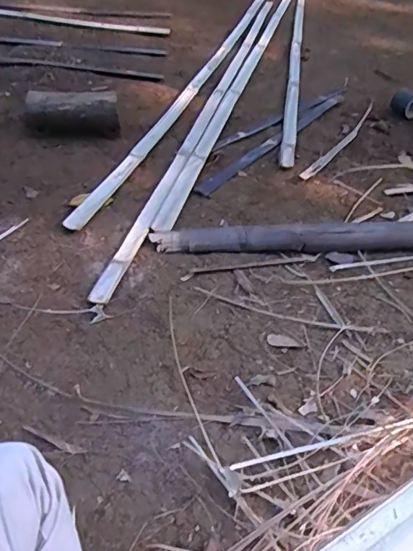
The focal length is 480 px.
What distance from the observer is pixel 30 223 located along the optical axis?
4.063 feet

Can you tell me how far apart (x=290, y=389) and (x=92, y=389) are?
372 millimetres

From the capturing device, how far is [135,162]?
1486 mm

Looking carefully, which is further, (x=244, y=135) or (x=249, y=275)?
(x=244, y=135)

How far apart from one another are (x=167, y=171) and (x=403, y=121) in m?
1.043

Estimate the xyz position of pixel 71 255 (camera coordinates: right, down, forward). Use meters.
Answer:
(-0.324, -0.047, 1.156)

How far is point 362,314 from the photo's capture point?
1062 mm

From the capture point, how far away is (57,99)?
1518 millimetres

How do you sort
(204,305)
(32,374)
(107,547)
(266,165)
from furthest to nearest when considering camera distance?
(266,165), (204,305), (32,374), (107,547)

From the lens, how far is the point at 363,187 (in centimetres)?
149.5

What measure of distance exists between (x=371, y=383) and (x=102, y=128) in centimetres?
114.7

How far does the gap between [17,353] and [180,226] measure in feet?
1.779

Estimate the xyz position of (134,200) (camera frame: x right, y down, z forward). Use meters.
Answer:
(-0.198, -0.207, 1.327)

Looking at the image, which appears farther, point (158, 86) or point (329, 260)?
point (158, 86)

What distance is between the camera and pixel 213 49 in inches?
87.41

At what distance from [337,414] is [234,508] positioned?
0.840ft

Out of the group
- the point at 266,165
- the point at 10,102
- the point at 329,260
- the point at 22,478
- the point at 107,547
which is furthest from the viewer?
the point at 10,102

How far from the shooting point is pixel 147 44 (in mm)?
2541

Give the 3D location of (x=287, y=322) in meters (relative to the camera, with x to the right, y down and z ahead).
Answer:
(0.177, 0.103, 1.047)

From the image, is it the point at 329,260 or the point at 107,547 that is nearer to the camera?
the point at 107,547

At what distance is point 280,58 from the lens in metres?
2.219

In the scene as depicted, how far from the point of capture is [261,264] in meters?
1.189

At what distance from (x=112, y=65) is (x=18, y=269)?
1246mm
